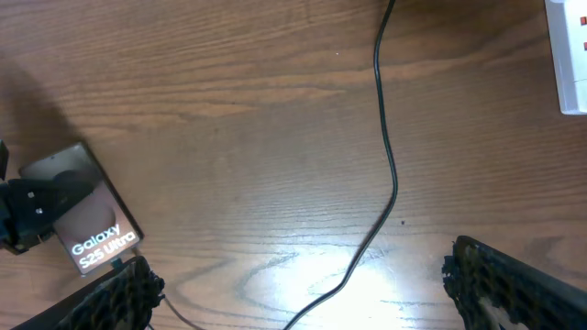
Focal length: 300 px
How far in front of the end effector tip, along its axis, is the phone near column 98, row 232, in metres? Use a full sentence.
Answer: Measured along the approach axis, the fingertips are short of the phone near column 98, row 232 by 0.235 metres.
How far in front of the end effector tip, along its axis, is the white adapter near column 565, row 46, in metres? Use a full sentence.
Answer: Measured along the approach axis, the fingertips are short of the white adapter near column 565, row 46 by 0.217 metres.
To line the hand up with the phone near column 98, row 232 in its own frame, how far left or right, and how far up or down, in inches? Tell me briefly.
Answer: It's 9.8 inches left and 6.6 inches down.
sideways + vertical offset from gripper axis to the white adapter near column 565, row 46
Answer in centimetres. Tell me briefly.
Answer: Move the gripper 24.7 centimetres right and 5.7 centimetres up.
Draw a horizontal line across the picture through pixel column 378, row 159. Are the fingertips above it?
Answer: No.
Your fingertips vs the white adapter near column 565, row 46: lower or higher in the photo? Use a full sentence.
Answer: In the photo, the fingertips appear lower than the white adapter near column 565, row 46.
